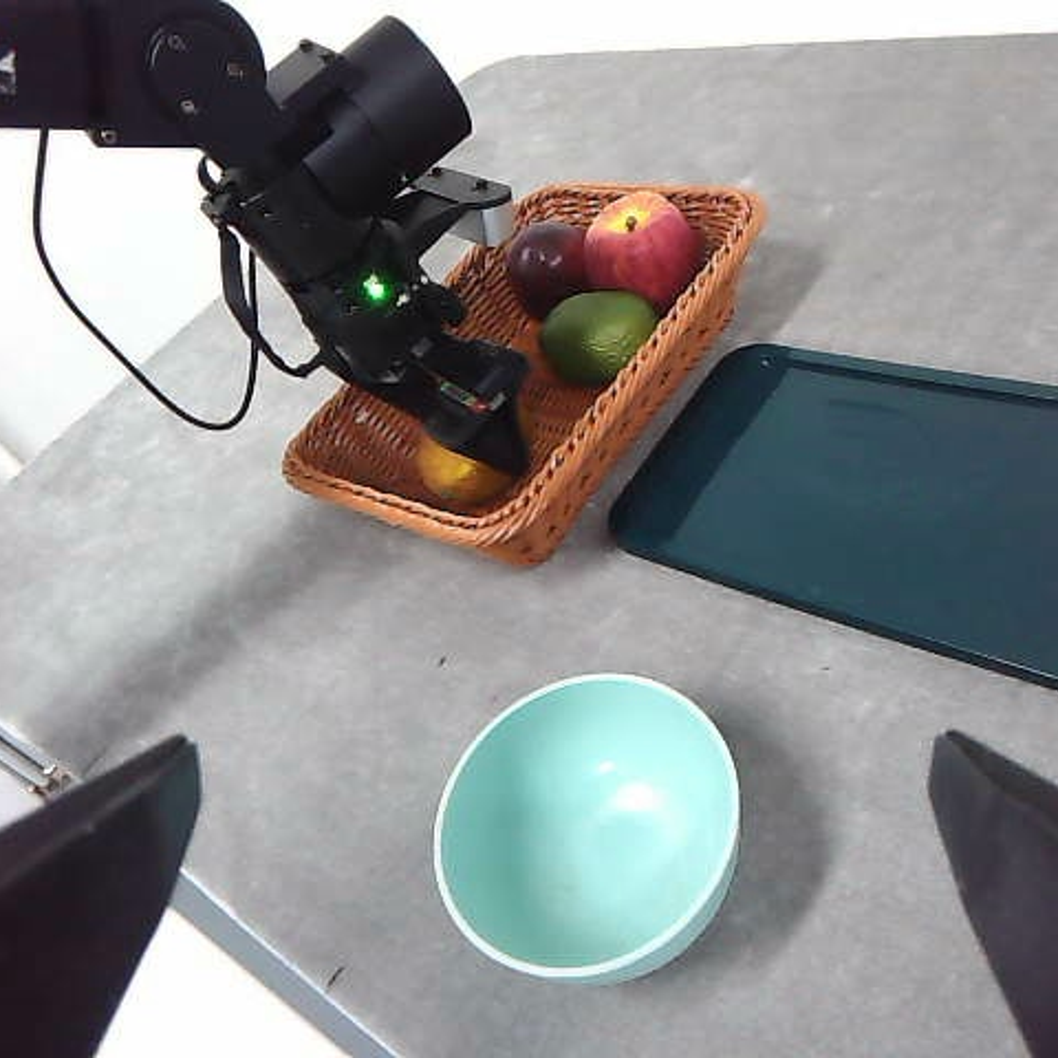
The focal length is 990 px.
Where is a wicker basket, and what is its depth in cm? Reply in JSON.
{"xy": [552, 503], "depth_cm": 51.6}
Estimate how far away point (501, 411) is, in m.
0.524
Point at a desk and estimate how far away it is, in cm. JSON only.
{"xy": [900, 818], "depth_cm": 38.8}
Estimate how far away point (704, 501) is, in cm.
52.5
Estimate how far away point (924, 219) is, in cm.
62.3
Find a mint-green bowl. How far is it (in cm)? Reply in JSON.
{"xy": [591, 827], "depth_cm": 42.0}
